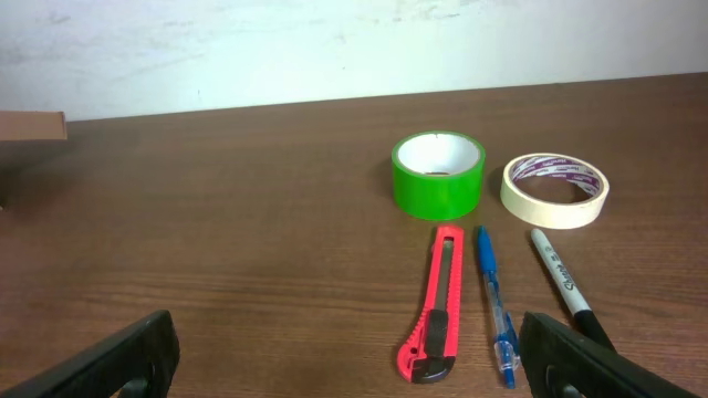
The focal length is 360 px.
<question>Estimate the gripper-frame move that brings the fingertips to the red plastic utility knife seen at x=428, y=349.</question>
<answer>right: 5.2 centimeters, down: 12.1 centimeters, forward: 10.4 centimeters</answer>
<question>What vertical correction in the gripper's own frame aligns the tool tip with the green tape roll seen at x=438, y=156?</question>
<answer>down: 5.2 centimeters</answer>
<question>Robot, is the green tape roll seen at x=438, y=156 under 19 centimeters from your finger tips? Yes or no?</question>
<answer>no</answer>
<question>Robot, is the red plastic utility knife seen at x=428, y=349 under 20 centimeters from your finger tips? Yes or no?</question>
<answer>yes</answer>
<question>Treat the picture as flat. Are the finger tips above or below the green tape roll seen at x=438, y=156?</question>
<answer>below</answer>
